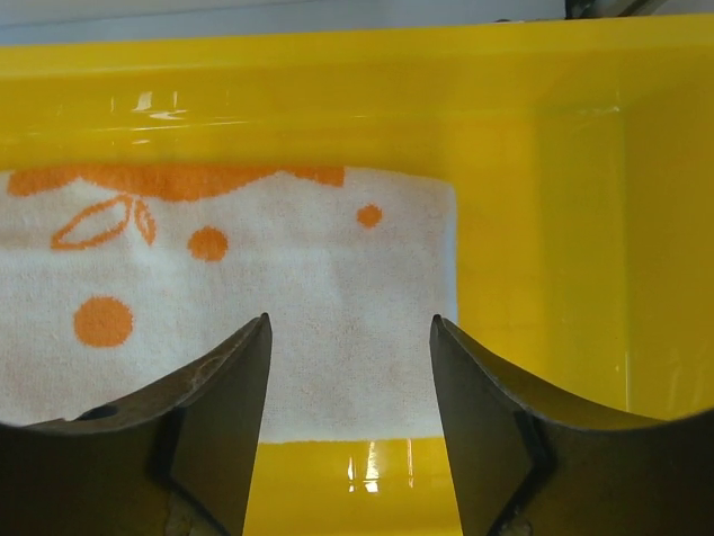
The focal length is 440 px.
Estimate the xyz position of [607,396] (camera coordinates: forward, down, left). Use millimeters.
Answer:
(228, 67, -131)

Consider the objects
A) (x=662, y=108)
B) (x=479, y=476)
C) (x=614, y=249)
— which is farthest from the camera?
(x=614, y=249)

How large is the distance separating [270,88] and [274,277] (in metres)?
0.081

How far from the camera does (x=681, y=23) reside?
0.165 m

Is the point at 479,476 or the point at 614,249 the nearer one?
the point at 479,476

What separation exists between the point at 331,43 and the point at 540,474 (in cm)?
15.4

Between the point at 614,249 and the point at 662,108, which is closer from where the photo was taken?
the point at 662,108

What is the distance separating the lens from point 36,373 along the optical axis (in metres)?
0.200

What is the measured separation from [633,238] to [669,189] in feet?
0.096

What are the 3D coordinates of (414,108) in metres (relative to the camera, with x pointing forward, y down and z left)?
(0.206, -0.075, -0.027)

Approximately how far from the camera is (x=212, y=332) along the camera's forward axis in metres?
0.204

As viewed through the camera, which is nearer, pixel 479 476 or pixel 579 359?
pixel 479 476

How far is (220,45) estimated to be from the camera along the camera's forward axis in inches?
6.30

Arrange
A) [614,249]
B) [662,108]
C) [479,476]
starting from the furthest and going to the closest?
1. [614,249]
2. [662,108]
3. [479,476]

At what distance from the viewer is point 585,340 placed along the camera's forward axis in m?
0.227

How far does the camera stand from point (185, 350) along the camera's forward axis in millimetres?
205

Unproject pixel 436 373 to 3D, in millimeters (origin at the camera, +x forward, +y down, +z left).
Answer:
(143, 34, -26)

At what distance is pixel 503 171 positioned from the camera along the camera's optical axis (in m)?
0.222

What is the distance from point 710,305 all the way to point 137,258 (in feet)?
0.820

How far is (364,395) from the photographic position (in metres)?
0.197

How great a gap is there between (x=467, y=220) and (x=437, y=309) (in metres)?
0.056

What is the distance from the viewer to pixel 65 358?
0.668ft

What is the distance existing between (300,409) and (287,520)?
7.4 cm
